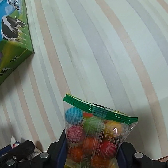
Work out how much farther the spot at pixel <126, 5> lies from the camera than the spot at pixel <100, 128> does. Measure in centimetres. Return JSON.
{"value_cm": 4.7}
What depth does the camera see the spot at pixel <44, 102> at? Measure in centimetres. Return JSON.
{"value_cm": 15.8}
The spot at pixel <120, 107> — depth? Measure in centimetres. Return JSON.
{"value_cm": 12.3}
Tell me how far into the scene the spot at pixel <73, 40> sits, measured from the camera. Measure in centimetres. Return JSON.
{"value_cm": 14.9}
which is nearer, the spot at pixel <127, 78> or the spot at pixel <73, 19>
Return JSON.
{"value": "spot at pixel <127, 78>"}
I'd like to know the distance between the spot at pixel <100, 128> and the spot at pixel <126, 5>. Measure in centimetres. Return JSON.
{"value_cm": 15.8}
